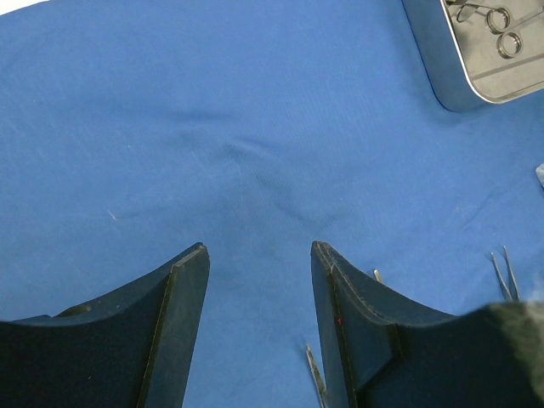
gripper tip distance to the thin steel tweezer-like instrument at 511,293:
11.4 inches
